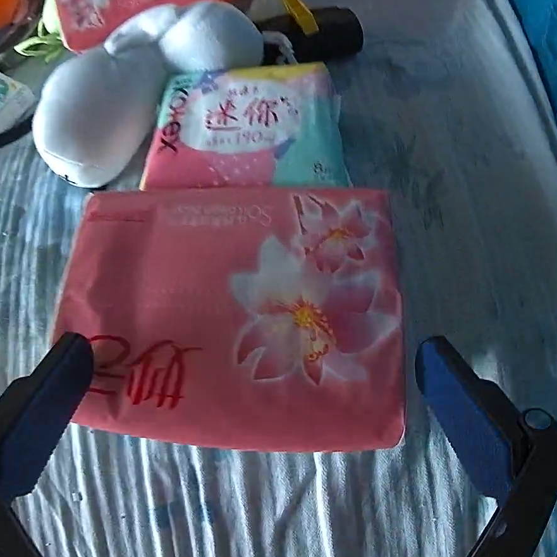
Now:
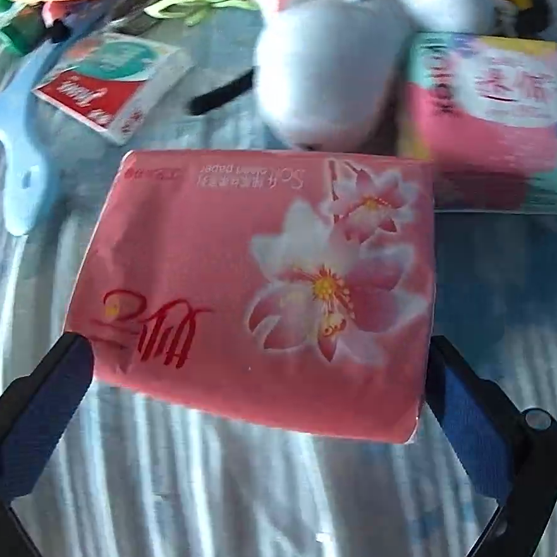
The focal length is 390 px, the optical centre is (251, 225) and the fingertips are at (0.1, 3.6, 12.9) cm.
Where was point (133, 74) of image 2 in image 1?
out of view
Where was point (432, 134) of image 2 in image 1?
[150, 165]
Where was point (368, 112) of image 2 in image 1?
[118, 150]
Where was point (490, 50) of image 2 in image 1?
[233, 83]
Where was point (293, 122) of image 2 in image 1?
[50, 159]
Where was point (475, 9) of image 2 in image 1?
[223, 48]
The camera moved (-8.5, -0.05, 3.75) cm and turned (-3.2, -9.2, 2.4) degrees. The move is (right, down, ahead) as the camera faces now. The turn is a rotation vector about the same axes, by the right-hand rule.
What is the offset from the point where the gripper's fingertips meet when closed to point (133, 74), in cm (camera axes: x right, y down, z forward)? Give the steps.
Same point in image 1: out of view, so can't triangulate
Estimated depth ≈ 21.5 cm
Right of the camera ≈ -7.1 cm
Down from the camera ≈ -9.1 cm
From the fingertips = (right, down, depth) − fingertips = (-7.1, -9.1, 21.5) − (0.1, 3.6, 12.9) = (-7.2, -12.7, 8.6) cm
If I closed now, would that point be between the fingertips? no
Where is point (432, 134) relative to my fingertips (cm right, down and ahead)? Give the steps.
Same point in image 1: (150, 165)
Lens distortion: too large to triangulate
Estimated depth ≈ 12.5 cm
Right of the camera ≈ 6.4 cm
Down from the camera ≈ -3.2 cm
From the fingertips = (right, down, depth) − fingertips = (6.4, -3.2, 12.5) − (0.1, 3.6, 12.9) = (6.3, -6.8, -0.4) cm
If I closed now, would that point be between the fingertips? no
